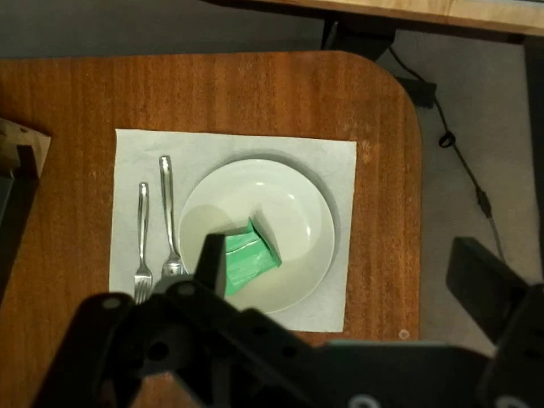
(1) Give the depth of the spoon at 168,209 relative to the camera.
Solution: 60.3 centimetres
(2) Could you tell me how far apart the silver fork at 143,232 and the pale placemat at 135,159 really are?
Solution: 10.8 centimetres
(3) Compute the depth of the wooden table at 232,91 in camera coordinates.
Solution: 59.5 centimetres
(4) I'd like the distance from the camera to the white plate at 300,227.
Solution: 59.8 centimetres
